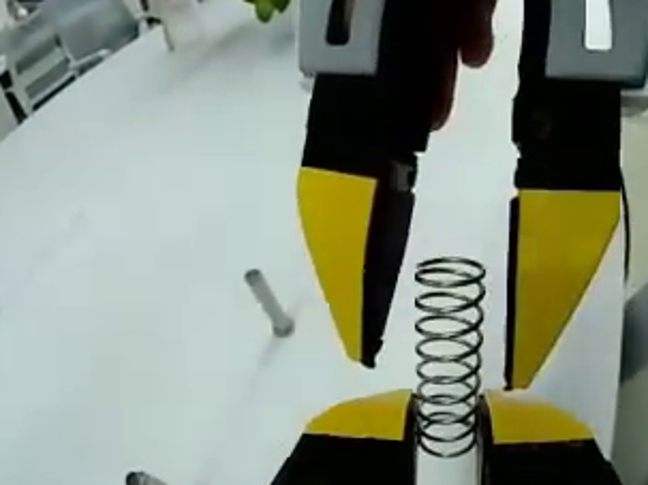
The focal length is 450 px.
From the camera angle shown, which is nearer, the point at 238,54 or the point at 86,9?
the point at 238,54

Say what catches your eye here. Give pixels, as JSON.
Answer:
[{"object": "spring", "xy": [452, 338]}]

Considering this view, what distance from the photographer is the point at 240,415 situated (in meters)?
0.275

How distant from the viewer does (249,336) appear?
12.52 inches

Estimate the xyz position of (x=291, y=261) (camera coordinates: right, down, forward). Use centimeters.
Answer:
(-2.6, 1.5, 35.8)

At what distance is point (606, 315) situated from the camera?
0.797 ft

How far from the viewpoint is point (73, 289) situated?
1.349ft

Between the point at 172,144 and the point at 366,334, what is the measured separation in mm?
526

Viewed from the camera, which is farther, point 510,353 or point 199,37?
point 199,37

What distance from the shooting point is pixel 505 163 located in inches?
14.61

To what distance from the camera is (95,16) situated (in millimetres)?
1926

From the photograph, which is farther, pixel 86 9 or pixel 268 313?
pixel 86 9

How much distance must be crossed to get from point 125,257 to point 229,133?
20.6 centimetres

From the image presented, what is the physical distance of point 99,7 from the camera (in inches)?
76.44

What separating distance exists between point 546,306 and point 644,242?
57.32 inches

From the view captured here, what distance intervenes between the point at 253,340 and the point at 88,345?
0.545ft

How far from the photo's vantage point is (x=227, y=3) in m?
1.155

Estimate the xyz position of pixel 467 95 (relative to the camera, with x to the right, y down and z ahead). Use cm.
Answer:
(15.7, -16.6, 46.9)
